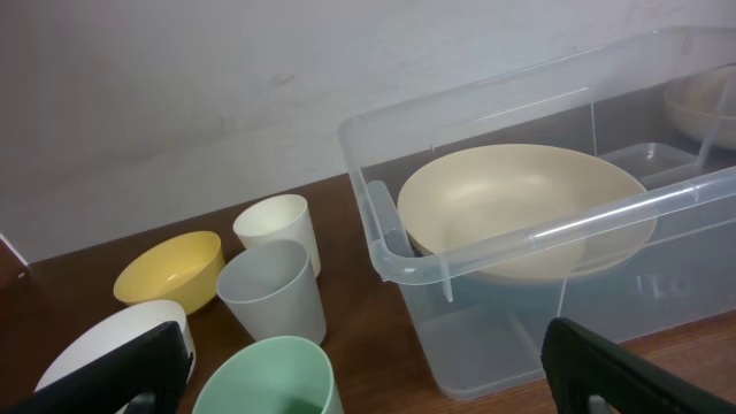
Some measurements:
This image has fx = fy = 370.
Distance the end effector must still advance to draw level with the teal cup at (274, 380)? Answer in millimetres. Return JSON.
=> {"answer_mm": 91}
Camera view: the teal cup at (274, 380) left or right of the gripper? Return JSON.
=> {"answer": "left"}
